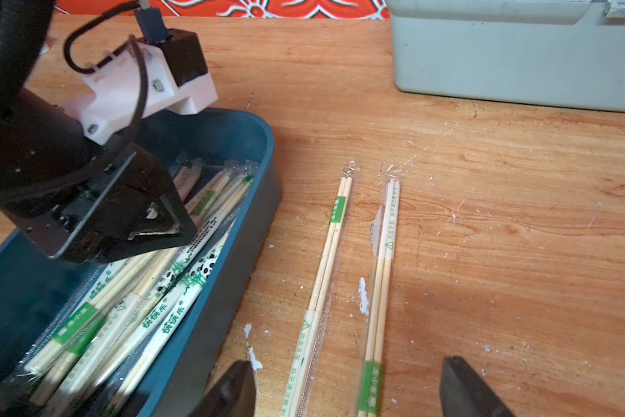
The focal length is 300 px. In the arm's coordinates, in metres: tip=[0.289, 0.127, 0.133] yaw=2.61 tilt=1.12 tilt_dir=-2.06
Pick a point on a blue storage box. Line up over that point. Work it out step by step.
Blue storage box: pixel (7, 304)
Where the gripper would land: (365, 411)
Offset right in the image ~ -0.250 m
Offset up in the image ~ 0.056 m
Image right, in the arm's axes = (cos(yaw), sin(yaw)) = (cos(2.61), sin(2.61)) = (-0.862, 0.507)
Image up, in the arm's axes = (-sin(yaw), cos(yaw)) = (-0.507, -0.862)
Move = offset right * image right + offset up * image up = -0.250 * (-0.862, 0.507) + 0.056 * (-0.507, -0.862) = (0.187, -0.175) m
Goal = tip + move = (0.289, 0.127) + (0.187, -0.175) = (0.476, -0.048) m
Length of the move = sqrt(0.187**2 + (-0.175)**2) = 0.256 m
Lined up to begin with (within 0.02 m)? 0.256 >= 0.02, so no
